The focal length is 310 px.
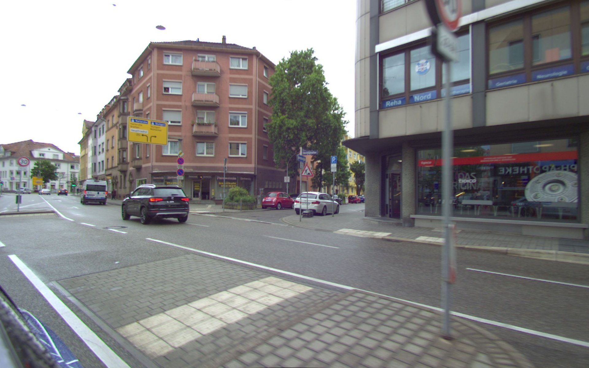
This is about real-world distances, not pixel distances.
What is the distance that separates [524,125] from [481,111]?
1.21m

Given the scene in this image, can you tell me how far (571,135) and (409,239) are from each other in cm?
555

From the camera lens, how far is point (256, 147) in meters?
34.2

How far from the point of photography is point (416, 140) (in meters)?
11.7

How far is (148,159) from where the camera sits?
33.4 meters

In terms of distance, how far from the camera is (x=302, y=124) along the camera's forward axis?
31.8m

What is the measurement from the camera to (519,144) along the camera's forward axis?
10120 millimetres

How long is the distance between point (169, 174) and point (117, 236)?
2260 cm

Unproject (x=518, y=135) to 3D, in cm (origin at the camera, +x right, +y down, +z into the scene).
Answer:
(739, -150, 991)

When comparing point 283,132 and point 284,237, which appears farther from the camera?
point 283,132

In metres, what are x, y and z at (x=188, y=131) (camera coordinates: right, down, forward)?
(-10.92, -5.38, 33.09)

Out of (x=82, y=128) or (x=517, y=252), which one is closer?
(x=517, y=252)

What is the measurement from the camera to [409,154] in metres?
12.2

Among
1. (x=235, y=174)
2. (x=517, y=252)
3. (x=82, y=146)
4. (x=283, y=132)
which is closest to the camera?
(x=517, y=252)

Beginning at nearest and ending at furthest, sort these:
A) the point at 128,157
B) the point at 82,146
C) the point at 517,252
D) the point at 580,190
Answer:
the point at 517,252
the point at 580,190
the point at 128,157
the point at 82,146

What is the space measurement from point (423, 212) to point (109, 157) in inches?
2079

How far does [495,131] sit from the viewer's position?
9.88 m

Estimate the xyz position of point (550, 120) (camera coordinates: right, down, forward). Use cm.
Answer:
(729, -171, 856)

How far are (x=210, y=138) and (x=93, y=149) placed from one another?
138 feet

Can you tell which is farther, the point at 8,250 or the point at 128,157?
the point at 128,157

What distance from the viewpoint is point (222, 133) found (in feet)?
110

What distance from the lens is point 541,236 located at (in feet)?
31.6

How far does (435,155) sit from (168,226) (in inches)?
456
